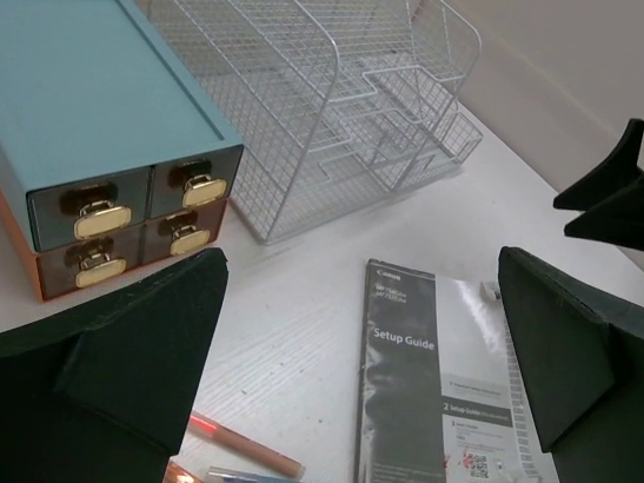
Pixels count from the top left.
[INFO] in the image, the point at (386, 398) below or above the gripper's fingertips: Below.
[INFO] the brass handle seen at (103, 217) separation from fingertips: 10 in.
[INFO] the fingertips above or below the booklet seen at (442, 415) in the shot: Above.
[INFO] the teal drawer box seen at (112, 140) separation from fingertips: 11 in.
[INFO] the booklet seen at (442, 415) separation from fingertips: 15 in.
